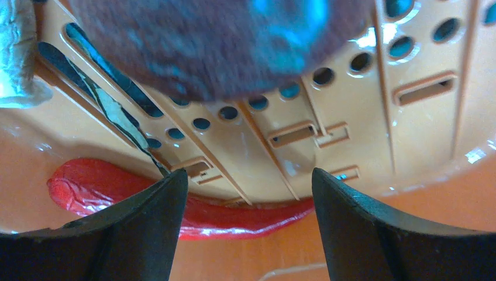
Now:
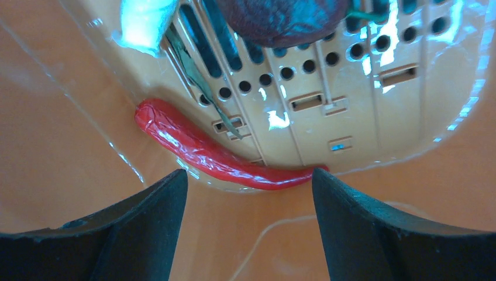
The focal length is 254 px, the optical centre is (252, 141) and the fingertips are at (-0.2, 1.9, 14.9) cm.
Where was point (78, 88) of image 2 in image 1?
out of view
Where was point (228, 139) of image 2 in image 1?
[195, 183]
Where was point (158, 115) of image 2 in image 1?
[77, 190]
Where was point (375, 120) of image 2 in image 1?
[388, 146]
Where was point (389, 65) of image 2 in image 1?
[411, 77]
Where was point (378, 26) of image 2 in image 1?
[395, 23]
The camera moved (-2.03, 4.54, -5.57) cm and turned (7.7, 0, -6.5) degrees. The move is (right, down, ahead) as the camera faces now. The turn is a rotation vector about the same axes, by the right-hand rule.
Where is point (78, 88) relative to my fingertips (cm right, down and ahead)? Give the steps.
Match in image 1: out of view, so can't triangulate
Depth ≈ 15.8 cm
Right of the camera ≈ -11.0 cm
Down from the camera ≈ -3.3 cm
Offset = (right, down, depth) - fingertips = (-11.0, -3.3, 15.8) - (-0.2, 1.9, 14.9) = (-10.8, -5.2, 0.9) cm
Between the fingers? no
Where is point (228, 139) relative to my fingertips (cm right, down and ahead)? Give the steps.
Match in image 1: (195, 183)
Lens distortion: small
Without the rotation = (195, 183) rotated by (-7.7, 0, 6.5) degrees = (187, 212)
Disparity in y = 212 - 139 = 73 px
Pixels from centre = 212 - 141 = 71 px
Depth = (focal length · move down - pixels from centre · move ahead) / disparity = (254 · 4.54 - 71 · (-5.57)) / 73 = (1153.16 - (-395.47)) / 73 = 1548.63 / 73 = 21.2 cm
Right of the camera = (x - centre x) · depth / focal length = (228 - 252) · 21.2 / 254 = -2.0 cm
Down from the camera = (y - centre y) · depth / focal length = (139 - 141) · 21.2 / 254 = -0.2 cm
Offset = (right, down, depth) - fingertips = (-2.0, -0.2, 21.2) - (-0.2, 1.9, 14.9) = (-1.8, -2.1, 6.3) cm
Between the fingers? no
